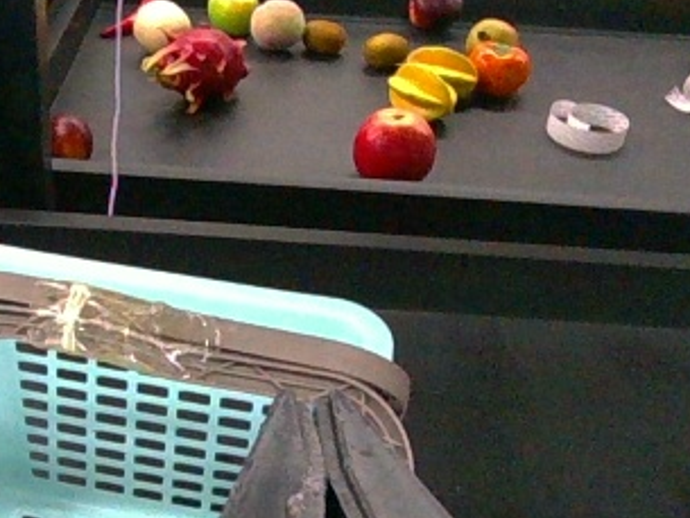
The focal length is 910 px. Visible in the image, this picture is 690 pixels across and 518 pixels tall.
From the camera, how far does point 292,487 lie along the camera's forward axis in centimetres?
8.2

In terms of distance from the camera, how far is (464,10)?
1.565m

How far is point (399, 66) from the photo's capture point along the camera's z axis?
1.385m

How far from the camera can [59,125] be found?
100.2 cm

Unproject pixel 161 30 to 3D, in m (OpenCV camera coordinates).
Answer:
(-0.257, -0.321, 1.242)

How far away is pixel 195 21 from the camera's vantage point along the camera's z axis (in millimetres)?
1456

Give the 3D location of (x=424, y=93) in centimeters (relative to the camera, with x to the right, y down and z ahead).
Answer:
(10.2, -22.0, 122.6)

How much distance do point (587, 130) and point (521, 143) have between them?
8.6 centimetres

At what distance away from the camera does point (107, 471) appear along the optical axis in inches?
24.26

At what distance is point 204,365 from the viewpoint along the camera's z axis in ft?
1.049

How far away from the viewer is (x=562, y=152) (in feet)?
4.033

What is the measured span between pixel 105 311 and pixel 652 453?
0.581 m

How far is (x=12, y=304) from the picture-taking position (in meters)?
0.321

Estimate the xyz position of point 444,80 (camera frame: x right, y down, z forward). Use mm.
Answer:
(131, -241, 1248)

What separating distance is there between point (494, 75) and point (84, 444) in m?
0.891
